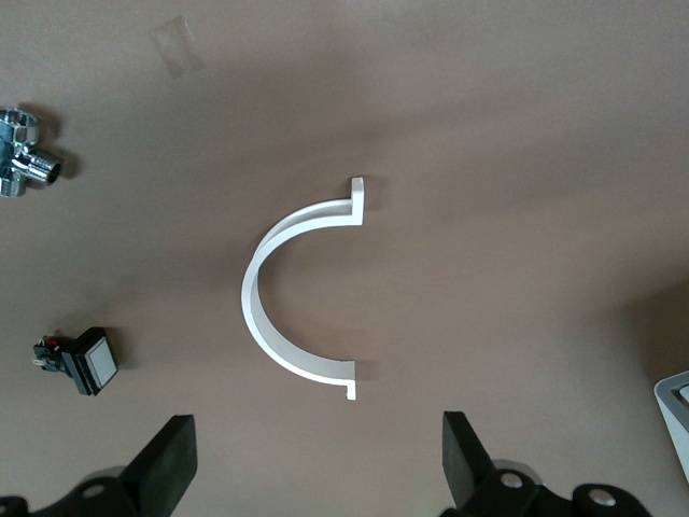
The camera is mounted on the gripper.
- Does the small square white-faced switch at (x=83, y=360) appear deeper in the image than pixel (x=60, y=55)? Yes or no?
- Yes.
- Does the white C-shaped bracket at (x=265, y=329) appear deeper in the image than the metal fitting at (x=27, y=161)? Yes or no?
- Yes.
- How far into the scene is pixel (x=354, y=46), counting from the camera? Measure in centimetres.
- It's roughly 24.9 centimetres from the lens.
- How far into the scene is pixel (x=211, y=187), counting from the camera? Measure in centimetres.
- Its depth is about 29.4 centimetres.
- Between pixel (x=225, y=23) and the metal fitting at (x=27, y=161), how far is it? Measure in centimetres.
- Around 15.9 centimetres.
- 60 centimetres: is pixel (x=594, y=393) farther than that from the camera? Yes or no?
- No.
